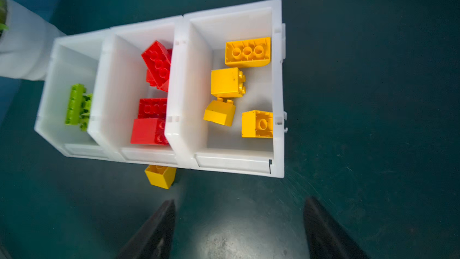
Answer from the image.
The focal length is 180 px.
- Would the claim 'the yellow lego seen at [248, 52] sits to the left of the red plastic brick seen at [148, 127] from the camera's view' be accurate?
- No
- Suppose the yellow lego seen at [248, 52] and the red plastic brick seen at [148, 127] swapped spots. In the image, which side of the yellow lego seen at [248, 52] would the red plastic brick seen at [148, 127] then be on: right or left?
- Right
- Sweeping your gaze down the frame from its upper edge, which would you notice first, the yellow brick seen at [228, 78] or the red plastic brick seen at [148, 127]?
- The yellow brick
